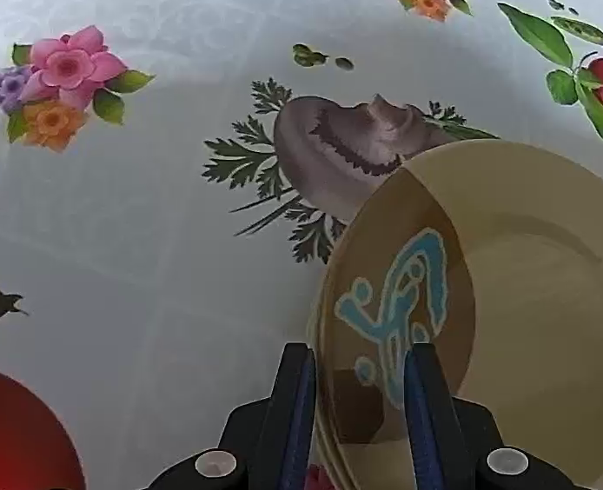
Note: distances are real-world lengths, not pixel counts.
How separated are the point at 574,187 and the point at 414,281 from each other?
0.253ft

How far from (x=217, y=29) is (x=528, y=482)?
191mm

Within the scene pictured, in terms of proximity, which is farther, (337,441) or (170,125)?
(170,125)

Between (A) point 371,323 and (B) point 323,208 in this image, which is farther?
(B) point 323,208

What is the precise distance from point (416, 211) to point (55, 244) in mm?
110

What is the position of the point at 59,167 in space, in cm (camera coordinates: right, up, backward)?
(-8.0, 2.5, -16.2)

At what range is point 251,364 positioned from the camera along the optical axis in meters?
0.155

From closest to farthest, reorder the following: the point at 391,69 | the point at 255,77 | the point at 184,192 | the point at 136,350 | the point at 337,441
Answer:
the point at 337,441 < the point at 136,350 < the point at 184,192 < the point at 255,77 < the point at 391,69

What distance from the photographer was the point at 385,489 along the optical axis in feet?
0.382

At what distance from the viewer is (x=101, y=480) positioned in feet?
0.428

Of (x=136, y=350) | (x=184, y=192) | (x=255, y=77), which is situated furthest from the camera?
(x=255, y=77)

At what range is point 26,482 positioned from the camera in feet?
0.407

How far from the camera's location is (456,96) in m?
0.220

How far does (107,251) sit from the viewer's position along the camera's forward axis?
15.6 cm

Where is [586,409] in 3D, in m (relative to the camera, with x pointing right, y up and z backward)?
(0.089, -0.053, -0.146)

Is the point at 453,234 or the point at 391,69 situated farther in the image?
the point at 391,69

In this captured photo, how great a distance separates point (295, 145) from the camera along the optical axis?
18.8cm

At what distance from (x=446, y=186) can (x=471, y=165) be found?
0.013m

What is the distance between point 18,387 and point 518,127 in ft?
0.726

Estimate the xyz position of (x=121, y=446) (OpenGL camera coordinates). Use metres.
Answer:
(-0.051, -0.056, -0.136)

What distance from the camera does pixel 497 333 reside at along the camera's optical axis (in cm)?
15.1

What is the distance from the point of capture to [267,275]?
0.167 metres

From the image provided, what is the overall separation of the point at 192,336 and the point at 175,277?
0.019 metres
